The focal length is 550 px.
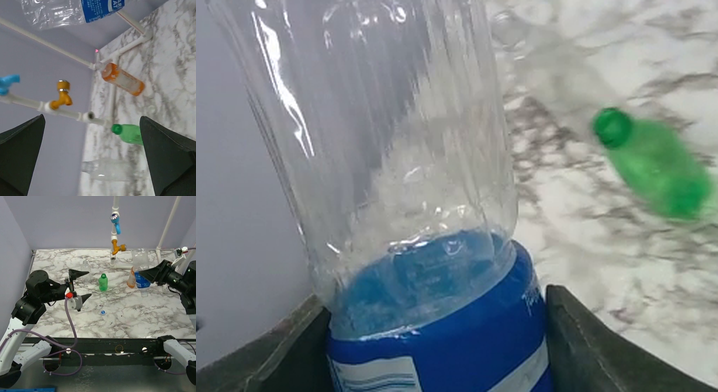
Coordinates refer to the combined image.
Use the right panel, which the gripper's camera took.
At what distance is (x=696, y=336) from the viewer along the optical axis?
47.1 cm

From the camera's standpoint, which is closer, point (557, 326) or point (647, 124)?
point (557, 326)

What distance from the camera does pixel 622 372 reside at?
0.266 ft

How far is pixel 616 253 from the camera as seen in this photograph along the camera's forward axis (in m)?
0.56

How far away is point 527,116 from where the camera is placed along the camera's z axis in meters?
0.73

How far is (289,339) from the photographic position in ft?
0.34

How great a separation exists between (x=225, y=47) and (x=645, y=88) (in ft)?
1.87

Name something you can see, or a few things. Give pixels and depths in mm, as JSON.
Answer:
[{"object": "empty blue-label bottle", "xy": [371, 91], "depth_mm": 106}]

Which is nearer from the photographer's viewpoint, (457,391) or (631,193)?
(457,391)

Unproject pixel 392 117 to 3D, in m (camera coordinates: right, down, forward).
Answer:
(-0.012, -0.015, 0.108)

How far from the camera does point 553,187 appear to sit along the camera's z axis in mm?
652

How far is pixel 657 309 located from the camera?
0.51 meters

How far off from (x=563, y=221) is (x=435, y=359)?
1.743 feet

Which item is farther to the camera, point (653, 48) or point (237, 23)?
point (653, 48)

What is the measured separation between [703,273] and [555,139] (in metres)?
0.26

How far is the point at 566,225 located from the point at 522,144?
0.15 m

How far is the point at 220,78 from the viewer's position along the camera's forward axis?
793 millimetres

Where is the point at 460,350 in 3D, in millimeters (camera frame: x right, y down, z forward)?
(1, 31, 107)
